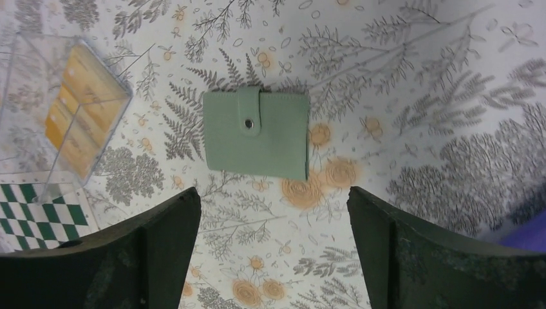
For alignment with the purple bar at (528, 237), would you move the gripper left or right?

right

Do we move right or left to line up with the green cover at (256, 120)?

left

How far ahead along the tool axis is the green cover at (256, 120) from the TCP? Round it.

4 inches

Depth of the purple bar at (528, 237) from the viewer? Round it.

7 inches

